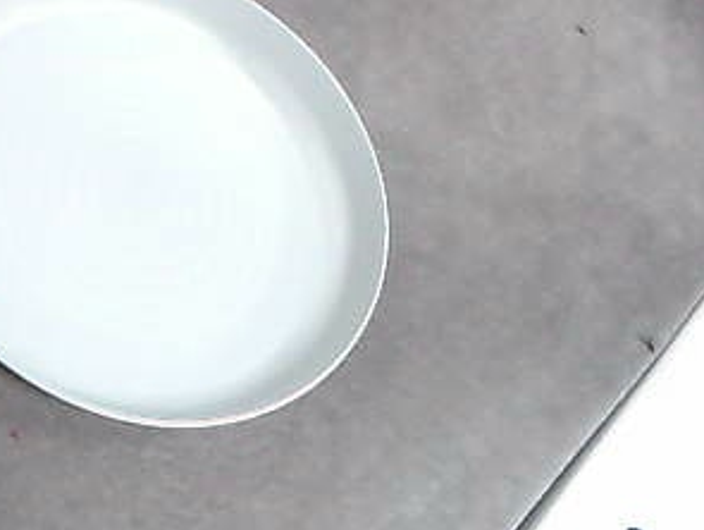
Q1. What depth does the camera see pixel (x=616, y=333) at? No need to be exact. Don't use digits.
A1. forty-nine centimetres

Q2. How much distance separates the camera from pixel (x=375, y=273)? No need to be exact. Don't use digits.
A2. forty-two centimetres

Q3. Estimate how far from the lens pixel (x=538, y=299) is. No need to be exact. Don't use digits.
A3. forty-seven centimetres

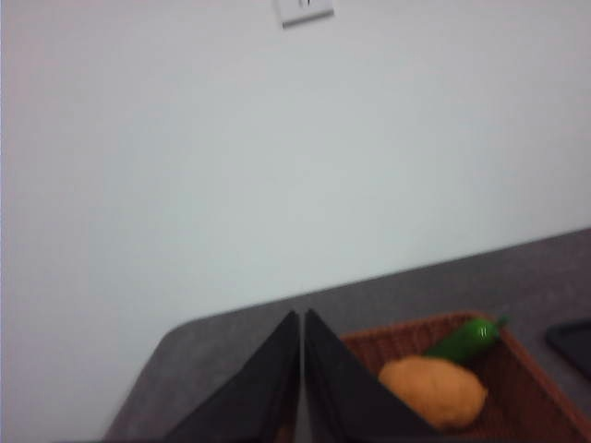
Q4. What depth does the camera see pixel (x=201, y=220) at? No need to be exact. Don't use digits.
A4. seventy-three centimetres

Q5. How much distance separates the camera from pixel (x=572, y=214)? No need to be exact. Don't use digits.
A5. seventy-eight centimetres

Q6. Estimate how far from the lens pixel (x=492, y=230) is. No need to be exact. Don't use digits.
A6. seventy-seven centimetres

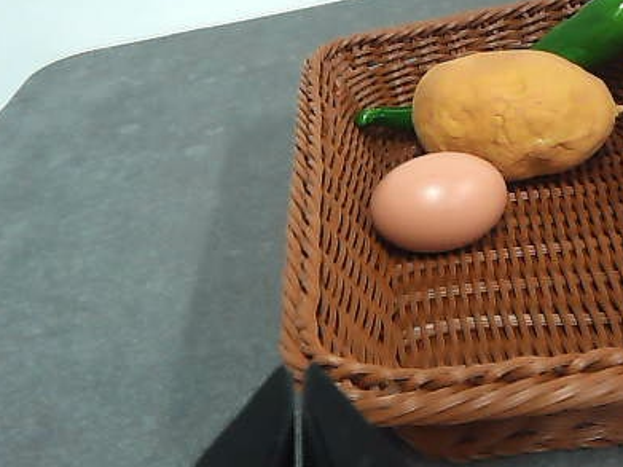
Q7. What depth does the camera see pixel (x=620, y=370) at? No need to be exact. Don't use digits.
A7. nineteen centimetres

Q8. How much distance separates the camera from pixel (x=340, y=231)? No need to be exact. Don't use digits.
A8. twenty-nine centimetres

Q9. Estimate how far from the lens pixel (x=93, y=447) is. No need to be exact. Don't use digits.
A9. twenty-nine centimetres

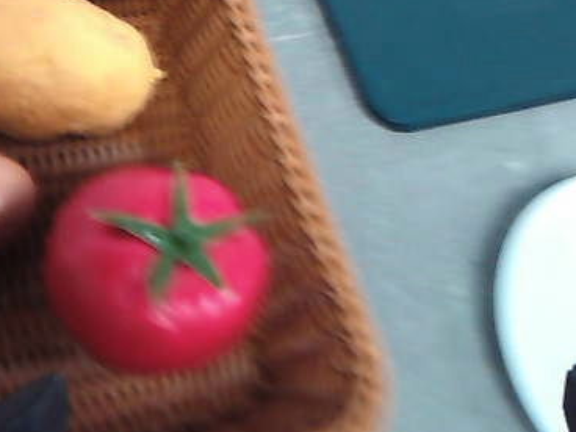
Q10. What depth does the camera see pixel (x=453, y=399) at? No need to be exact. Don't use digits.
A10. thirty-four centimetres

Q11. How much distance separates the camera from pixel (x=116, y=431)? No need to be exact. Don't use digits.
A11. twenty-nine centimetres

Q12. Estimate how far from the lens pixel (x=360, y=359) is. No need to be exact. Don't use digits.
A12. twenty-seven centimetres

